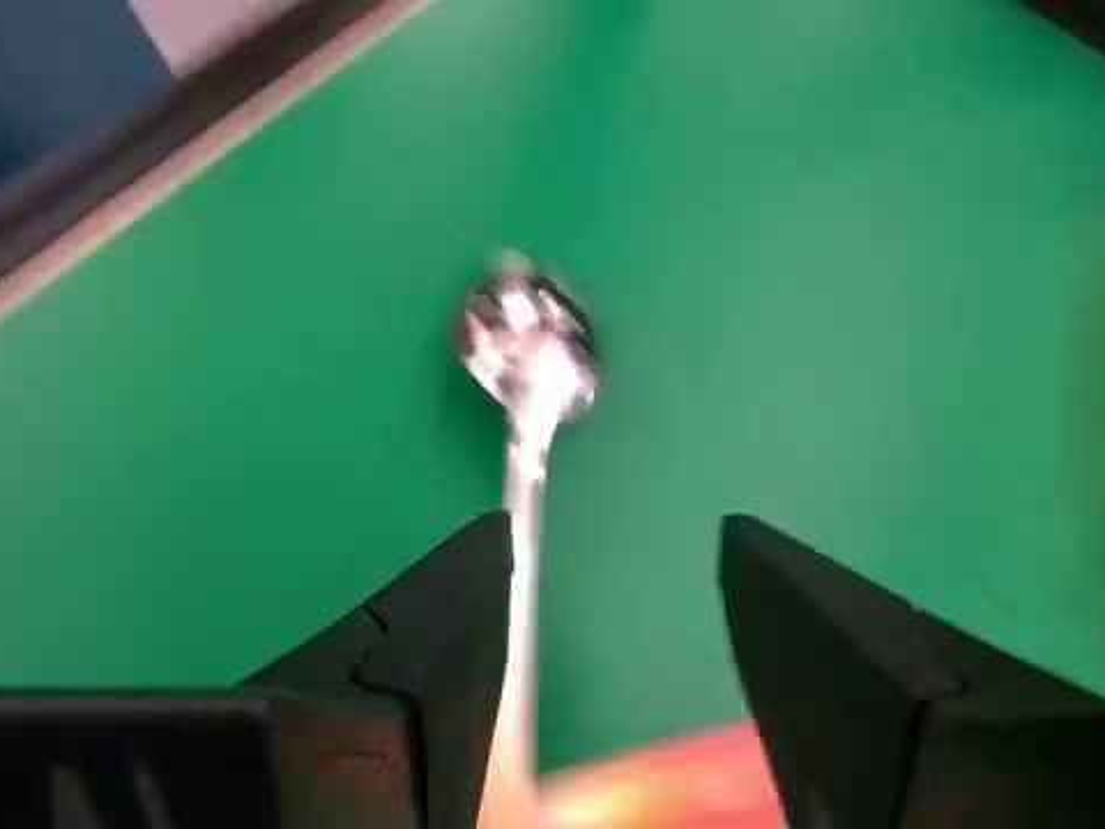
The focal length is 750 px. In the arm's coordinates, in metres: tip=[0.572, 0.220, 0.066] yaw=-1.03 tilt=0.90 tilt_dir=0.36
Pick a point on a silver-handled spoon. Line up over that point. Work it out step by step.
Silver-handled spoon: at (528, 367)
Spot straight below the gripper: (538, 632)
Gap right in the picture ≈ -0.007 m
Gap up in the picture ≈ 0.053 m
Picture right, in the arm's axes = (cos(yaw), sin(yaw)) = (cos(-1.03), sin(-1.03)) = (0.515, -0.857)
Picture up, in the arm's axes = (-sin(yaw), cos(yaw)) = (0.857, 0.515)
Move = gap right * picture right + gap up * picture up = -0.007 * (0.515, -0.857) + 0.053 * (0.857, 0.515) = (0.042, 0.033) m
Goal = tip + move = (0.572, 0.220) + (0.042, 0.033) = (0.614, 0.253) m
Length of the move = sqrt(0.042^2 + 0.033^2) = 0.053 m
Lined up before moving (within 0.02 m)? 0.053 >= 0.02, so no
